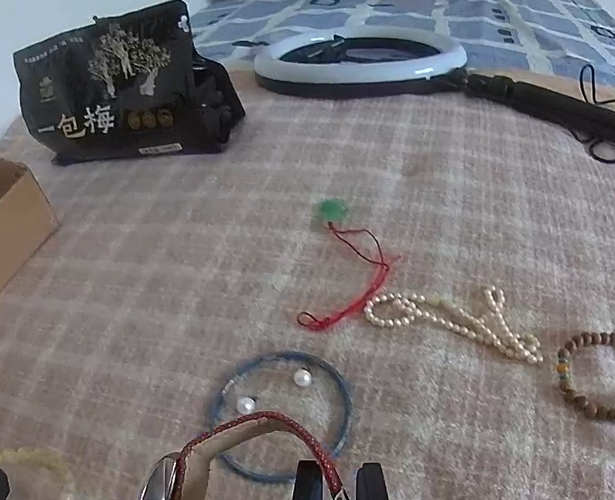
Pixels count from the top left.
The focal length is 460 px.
Query: How do pixel (136, 450) and pixel (128, 243) compare, which is closer to the camera? Tell me briefly.
Result: From the camera's viewpoint, the closer of pixel (136, 450) and pixel (128, 243) is pixel (136, 450).
Query: Relative to the camera, is pixel (122, 163) nearer than pixel (168, 219)? Answer yes or no.
Result: No
Query: Next: pixel (376, 213) or pixel (463, 372), which is closer to the camera? Tell me briefly.
Result: Of pixel (376, 213) and pixel (463, 372), nearest the camera position is pixel (463, 372).
Query: Can you tell how far pixel (183, 304) is from the camera? Tell me briefly.
Result: From where the picture was taken, pixel (183, 304) is about 277 millimeters away.
Query: Please determine how far apart pixel (128, 243) and pixel (463, 372) are. Tell me briefly.
Result: A string stretched from pixel (128, 243) to pixel (463, 372) would measure 255 millimeters.
